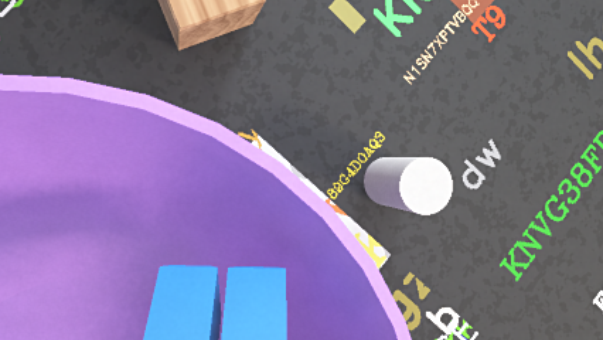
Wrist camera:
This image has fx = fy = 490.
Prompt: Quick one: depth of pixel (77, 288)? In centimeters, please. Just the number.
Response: 14.3

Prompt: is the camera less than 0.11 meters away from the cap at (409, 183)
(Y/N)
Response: N

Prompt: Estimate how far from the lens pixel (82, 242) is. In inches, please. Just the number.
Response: 5.6

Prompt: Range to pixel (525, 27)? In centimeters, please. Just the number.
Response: 18.3

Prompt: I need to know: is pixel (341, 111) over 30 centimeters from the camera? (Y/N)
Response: N

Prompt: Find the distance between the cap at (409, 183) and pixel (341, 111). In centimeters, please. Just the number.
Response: 3.8

